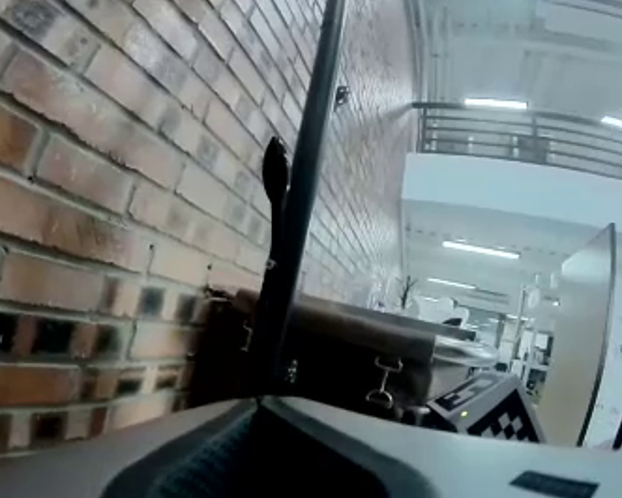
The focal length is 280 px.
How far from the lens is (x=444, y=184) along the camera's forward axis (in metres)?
3.365

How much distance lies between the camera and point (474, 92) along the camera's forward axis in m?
4.649

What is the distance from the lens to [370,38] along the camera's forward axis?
1.297 metres

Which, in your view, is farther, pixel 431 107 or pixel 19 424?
pixel 431 107

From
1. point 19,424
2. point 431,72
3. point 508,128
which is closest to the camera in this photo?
point 19,424

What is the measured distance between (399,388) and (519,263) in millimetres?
5505

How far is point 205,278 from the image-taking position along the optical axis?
45.3 cm

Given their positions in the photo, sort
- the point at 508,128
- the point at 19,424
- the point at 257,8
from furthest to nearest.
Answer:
the point at 508,128 > the point at 257,8 > the point at 19,424

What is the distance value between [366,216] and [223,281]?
1242 millimetres

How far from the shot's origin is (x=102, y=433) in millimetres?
282

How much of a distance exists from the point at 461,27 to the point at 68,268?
5.905 m

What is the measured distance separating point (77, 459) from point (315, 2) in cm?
101.0

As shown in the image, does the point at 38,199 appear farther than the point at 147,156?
No

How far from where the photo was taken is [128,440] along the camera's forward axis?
0.212ft

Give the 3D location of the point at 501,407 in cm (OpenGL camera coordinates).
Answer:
(13.2, -10.3, -16.3)

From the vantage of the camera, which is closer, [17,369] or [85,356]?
[17,369]

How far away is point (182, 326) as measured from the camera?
0.417 m

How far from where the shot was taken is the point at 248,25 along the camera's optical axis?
449 mm

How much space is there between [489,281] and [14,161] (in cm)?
636.2

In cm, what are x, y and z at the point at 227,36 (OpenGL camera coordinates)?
(-12.8, 36.8, -40.7)

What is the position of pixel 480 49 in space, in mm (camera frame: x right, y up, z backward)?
(3020, 3387, -4101)

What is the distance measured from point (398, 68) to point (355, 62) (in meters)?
1.565

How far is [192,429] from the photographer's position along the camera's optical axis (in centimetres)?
7.9
